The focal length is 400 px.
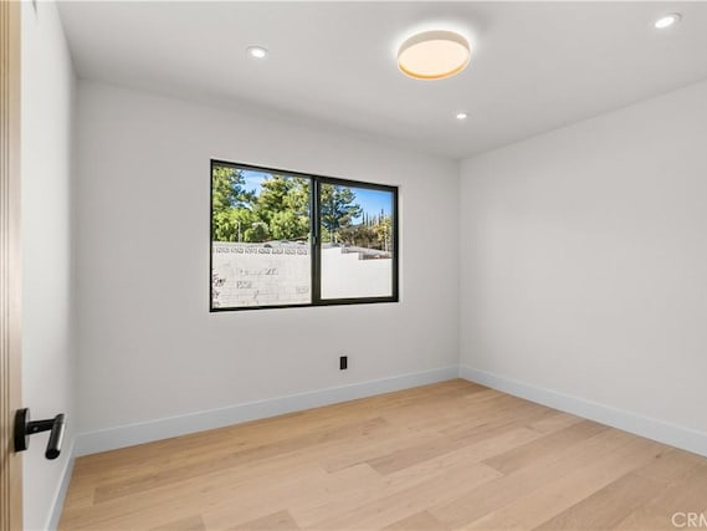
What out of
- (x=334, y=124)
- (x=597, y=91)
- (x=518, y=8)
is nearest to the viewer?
(x=518, y=8)

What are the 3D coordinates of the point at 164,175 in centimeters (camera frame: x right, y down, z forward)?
(-134, -64, 287)

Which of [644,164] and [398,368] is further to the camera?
[398,368]

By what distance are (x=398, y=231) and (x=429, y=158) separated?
2.87 ft

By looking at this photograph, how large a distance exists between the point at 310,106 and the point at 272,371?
2.11 meters

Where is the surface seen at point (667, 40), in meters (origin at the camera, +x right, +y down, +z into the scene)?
(1.71, -1.22, 2.10)

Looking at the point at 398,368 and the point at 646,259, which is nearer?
the point at 646,259

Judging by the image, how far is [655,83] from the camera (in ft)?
8.41

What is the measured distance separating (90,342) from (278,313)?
129cm

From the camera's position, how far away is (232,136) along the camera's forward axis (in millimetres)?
3134

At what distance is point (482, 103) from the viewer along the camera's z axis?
2.94 metres

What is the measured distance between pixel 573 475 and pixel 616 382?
1.05 metres

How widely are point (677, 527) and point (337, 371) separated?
2.45 meters

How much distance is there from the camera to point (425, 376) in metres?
4.10

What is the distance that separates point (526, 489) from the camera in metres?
2.15

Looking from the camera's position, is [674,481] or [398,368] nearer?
[674,481]

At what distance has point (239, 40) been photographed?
2198 mm

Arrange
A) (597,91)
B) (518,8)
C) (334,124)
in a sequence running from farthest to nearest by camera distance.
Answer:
(334,124), (597,91), (518,8)

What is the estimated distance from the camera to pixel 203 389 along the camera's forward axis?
2998mm

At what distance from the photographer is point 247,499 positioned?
83.1 inches

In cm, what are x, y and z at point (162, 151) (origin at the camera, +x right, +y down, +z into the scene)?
(-135, -81, 287)

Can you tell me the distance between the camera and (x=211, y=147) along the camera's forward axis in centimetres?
305

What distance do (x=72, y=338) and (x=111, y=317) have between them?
0.27m
